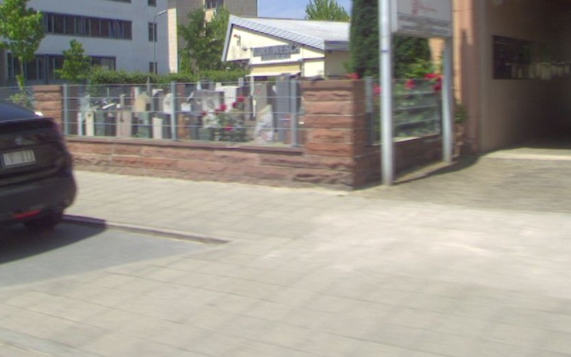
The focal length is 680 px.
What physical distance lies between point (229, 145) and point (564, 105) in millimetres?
9178

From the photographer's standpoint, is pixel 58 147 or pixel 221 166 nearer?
pixel 58 147

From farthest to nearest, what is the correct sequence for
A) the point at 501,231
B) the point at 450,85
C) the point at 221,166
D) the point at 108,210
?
the point at 450,85
the point at 221,166
the point at 108,210
the point at 501,231

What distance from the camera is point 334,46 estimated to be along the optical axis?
24991mm

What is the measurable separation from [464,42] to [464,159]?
1.76 meters

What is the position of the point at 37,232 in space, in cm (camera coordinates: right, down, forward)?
(-272, 56, 741)

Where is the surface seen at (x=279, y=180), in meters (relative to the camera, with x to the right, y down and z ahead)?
(-0.09, 0.02, 9.13)

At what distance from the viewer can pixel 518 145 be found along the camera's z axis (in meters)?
12.6

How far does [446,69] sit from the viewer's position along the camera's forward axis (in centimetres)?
1037

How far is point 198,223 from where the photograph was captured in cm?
733

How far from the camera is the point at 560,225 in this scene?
22.1 ft

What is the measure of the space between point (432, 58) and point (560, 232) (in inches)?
200

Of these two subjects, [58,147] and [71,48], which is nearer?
[58,147]

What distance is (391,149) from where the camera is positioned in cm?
876

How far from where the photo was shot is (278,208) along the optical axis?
784cm

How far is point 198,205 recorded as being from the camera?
8248mm

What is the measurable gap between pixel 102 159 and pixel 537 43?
28.3ft

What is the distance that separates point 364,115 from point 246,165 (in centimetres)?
179

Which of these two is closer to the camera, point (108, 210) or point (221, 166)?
point (108, 210)

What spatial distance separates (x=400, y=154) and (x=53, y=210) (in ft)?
16.1

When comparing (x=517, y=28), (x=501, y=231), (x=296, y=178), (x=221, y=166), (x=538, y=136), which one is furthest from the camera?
(x=538, y=136)

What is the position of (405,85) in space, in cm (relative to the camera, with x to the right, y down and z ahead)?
(186, -139, 1068)

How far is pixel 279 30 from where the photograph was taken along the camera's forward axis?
26.8 m
